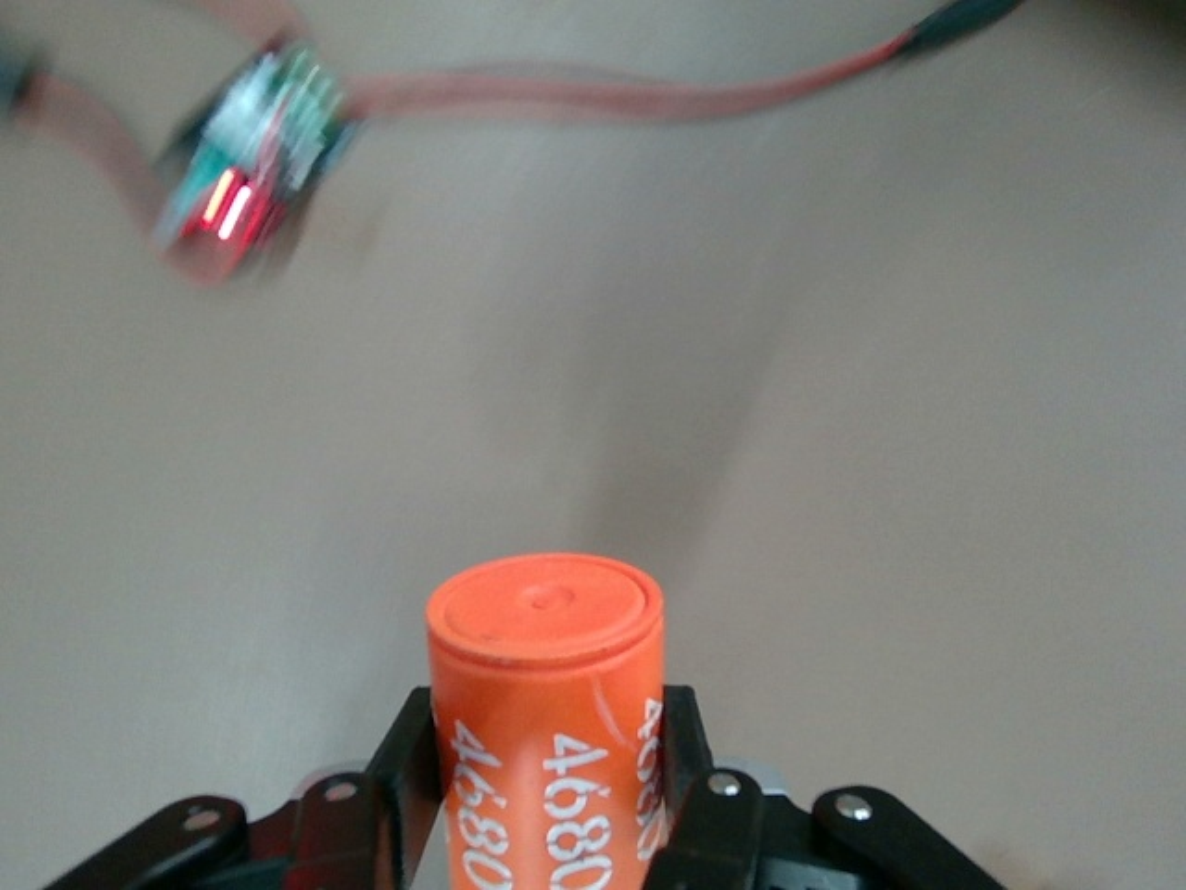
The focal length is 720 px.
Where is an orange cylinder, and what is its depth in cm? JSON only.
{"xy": [545, 644], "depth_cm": 12.6}
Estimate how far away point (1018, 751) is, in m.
0.298
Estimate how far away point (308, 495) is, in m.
0.247
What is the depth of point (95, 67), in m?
0.220
